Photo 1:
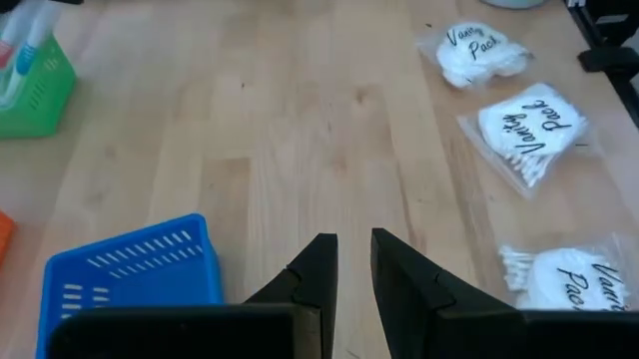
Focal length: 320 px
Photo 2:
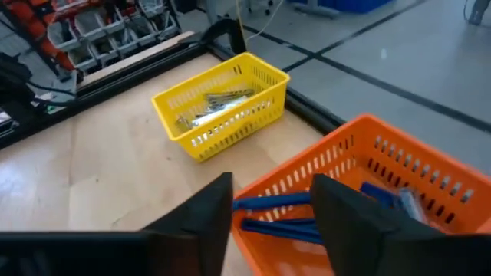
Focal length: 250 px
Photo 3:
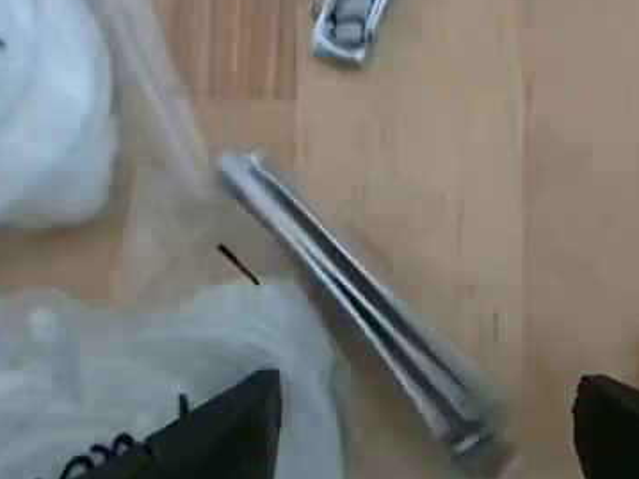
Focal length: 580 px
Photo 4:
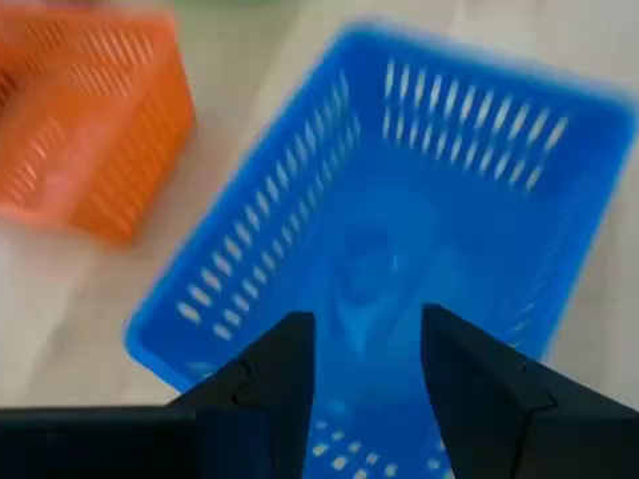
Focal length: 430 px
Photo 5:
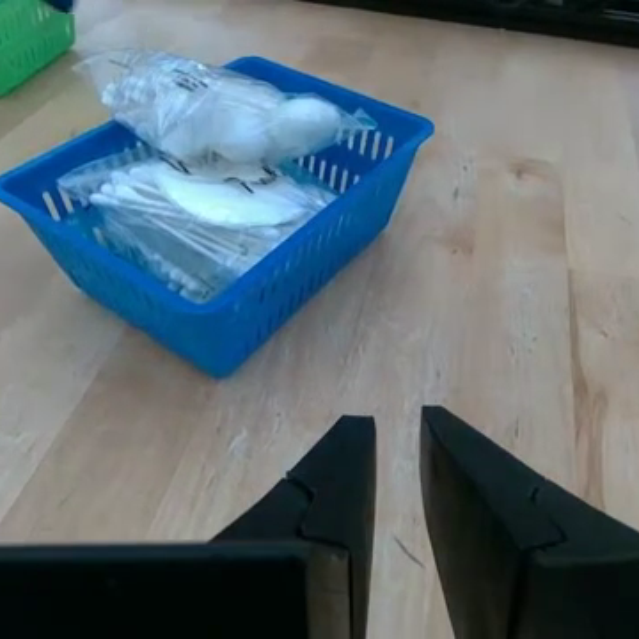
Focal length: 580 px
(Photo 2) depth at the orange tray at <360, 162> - 23.3 cm.
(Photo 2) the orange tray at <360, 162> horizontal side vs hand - Right.
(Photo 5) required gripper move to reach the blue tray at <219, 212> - 5.5 cm left, then 2.2 cm up, then 11.6 cm forward.
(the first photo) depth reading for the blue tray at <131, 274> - 26.6 cm.
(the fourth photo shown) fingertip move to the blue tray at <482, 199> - 6.1 cm right, then 0.7 cm up, then 9.5 cm forward.
